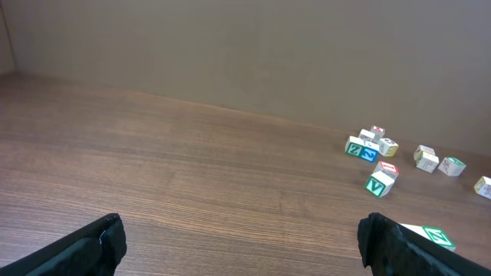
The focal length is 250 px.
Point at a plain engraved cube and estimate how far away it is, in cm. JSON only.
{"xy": [453, 165], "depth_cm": 52.8}
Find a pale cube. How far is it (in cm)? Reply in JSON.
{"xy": [384, 167], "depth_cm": 45.5}
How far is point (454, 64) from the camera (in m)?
0.56
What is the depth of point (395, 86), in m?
0.59
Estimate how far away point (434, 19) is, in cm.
51.3
